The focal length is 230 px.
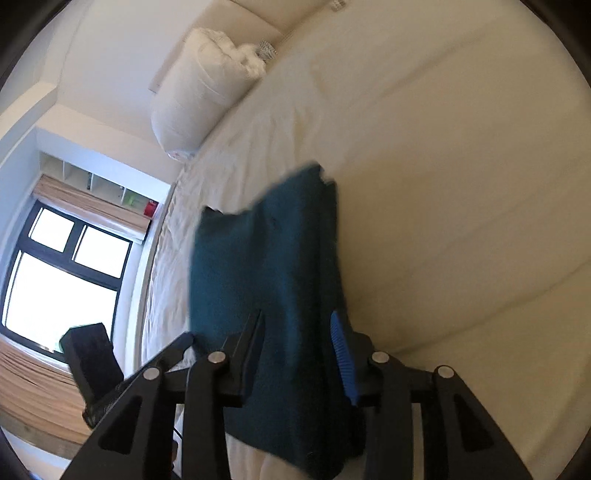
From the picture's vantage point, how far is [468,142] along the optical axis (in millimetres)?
119

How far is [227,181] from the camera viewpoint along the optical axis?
477 mm

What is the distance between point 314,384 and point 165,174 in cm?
241.7

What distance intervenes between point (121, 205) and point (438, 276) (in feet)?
10.011

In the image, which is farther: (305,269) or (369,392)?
(305,269)

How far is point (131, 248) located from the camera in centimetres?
230.4

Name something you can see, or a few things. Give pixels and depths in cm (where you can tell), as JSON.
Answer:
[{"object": "garment", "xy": [266, 258]}, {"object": "rolled white duvet", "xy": [207, 96], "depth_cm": 84.6}, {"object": "window", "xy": [55, 280]}]

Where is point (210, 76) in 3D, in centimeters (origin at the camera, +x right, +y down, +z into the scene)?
(-39.0, -82.4, 76.0)

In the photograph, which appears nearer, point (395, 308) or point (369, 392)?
point (369, 392)

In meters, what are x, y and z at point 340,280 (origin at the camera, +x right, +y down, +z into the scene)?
(0.035, 0.020, 0.169)

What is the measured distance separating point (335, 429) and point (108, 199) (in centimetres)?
307.9

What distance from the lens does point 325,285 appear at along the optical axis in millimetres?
166

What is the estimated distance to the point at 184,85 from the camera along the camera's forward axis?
2.623 ft

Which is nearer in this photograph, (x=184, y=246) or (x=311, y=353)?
(x=311, y=353)

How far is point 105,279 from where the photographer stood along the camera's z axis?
6.494 ft

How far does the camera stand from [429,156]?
14.4 cm

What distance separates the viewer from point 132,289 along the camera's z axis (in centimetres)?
210.4

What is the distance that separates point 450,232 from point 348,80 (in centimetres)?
29.7
